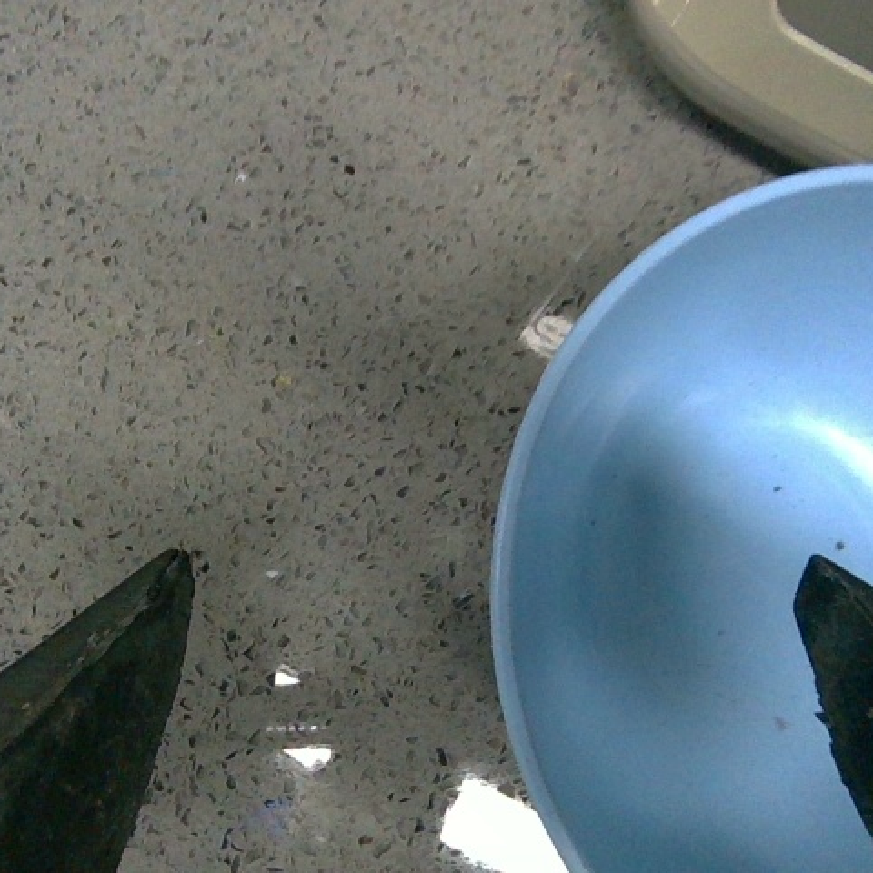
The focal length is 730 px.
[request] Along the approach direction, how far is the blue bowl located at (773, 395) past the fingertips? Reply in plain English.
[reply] Along the tool axis, the blue bowl located at (773, 395) sits beyond the tool tip by 6.0 centimetres.
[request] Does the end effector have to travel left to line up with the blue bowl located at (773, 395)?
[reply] no
